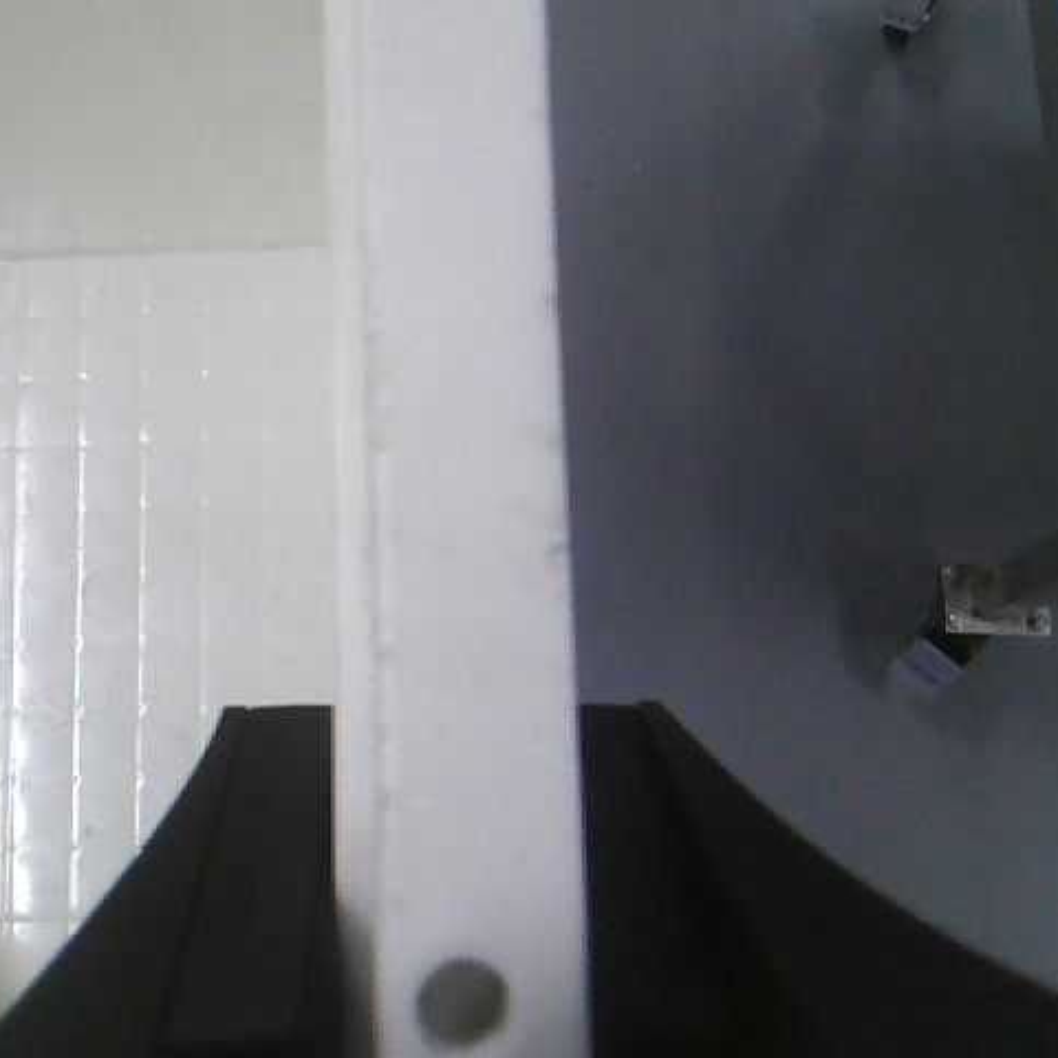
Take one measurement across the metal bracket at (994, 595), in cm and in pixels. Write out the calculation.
True size ≈ 6.6 cm
Opposite edges: (993, 636), (996, 568)
Apparent size = √((996 - 993)² + (636 - 568)²) = 68 px
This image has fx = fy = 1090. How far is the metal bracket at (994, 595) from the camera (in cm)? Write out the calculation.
Depth = focal length × true size / apparent size = 1090 × 6.6 / 68 = 105.8 cm
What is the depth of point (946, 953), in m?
0.071
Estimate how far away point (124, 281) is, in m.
0.315
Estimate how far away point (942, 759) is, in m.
1.133
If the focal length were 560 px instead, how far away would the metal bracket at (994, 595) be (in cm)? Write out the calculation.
Depth = focal length × true size / apparent size = 560 × 6.6 / 68 = 54.4 cm
